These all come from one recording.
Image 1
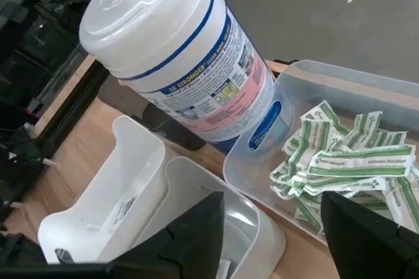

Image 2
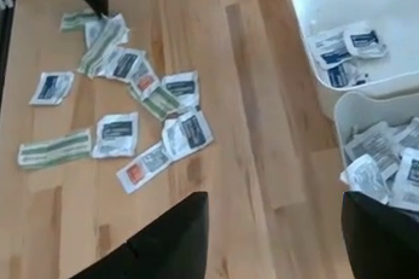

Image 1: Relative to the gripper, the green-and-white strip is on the right.
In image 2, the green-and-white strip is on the left.
